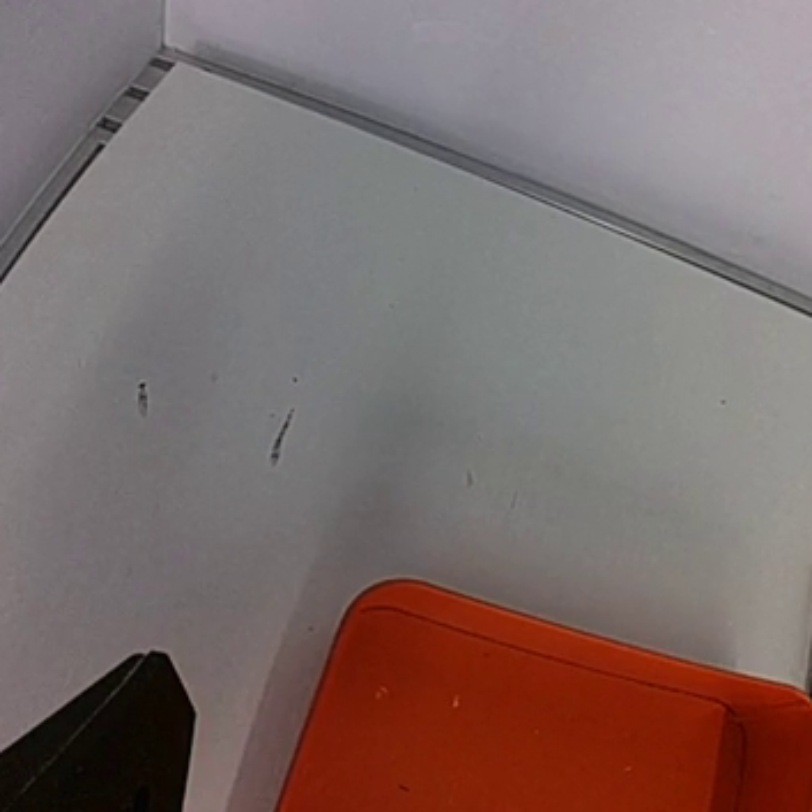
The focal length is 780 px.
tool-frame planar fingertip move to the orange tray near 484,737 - 1.3 cm to the left, 17.9 cm down
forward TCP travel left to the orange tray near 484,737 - 11.4 cm
